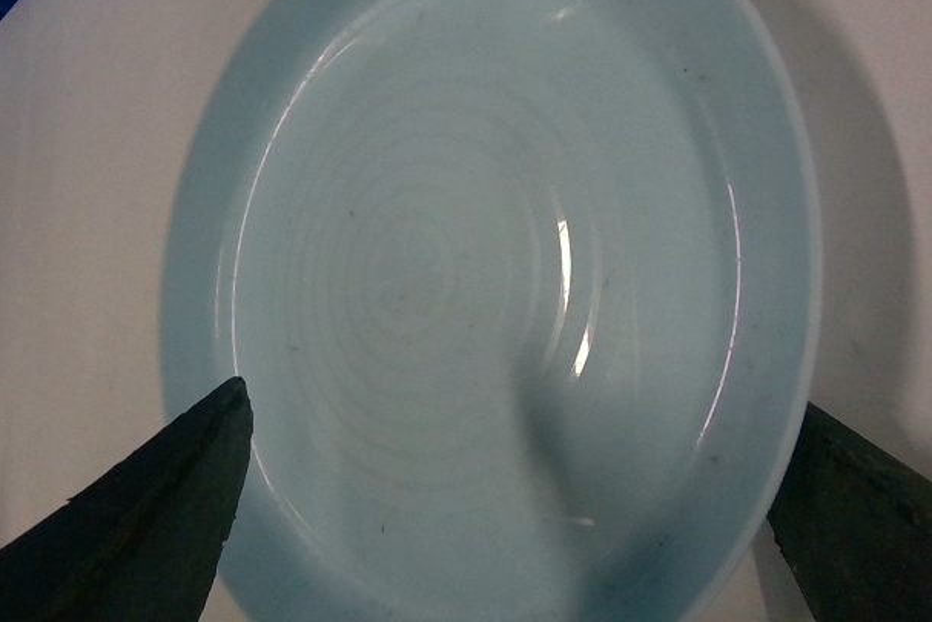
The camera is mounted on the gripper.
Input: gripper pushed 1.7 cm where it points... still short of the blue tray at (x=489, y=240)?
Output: yes
